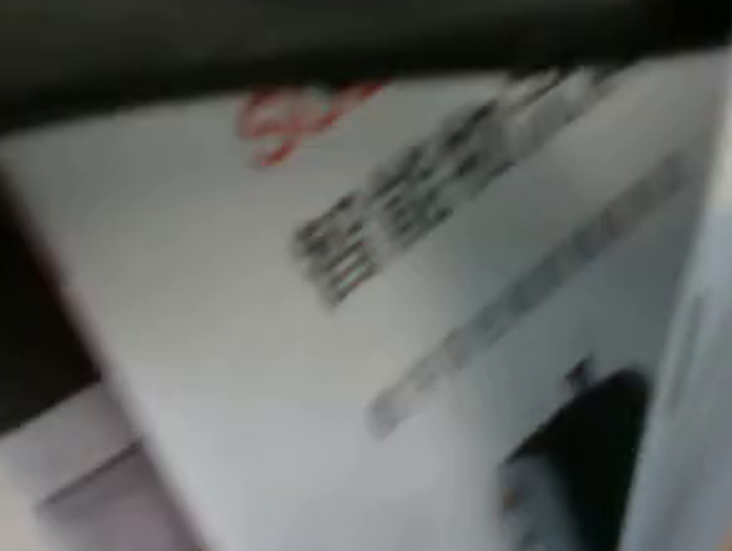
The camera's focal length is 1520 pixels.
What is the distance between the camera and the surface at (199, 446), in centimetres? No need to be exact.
14 cm

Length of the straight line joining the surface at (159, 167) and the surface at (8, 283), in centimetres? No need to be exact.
3 cm

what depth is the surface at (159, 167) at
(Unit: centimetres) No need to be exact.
13 cm

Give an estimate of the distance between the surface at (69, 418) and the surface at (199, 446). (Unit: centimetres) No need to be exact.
3 cm

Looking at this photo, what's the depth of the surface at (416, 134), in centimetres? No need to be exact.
15 cm

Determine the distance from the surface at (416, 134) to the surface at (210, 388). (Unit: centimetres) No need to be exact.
3 cm

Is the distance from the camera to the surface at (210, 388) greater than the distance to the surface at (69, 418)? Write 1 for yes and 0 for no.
0

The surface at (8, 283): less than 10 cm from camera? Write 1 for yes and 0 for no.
0

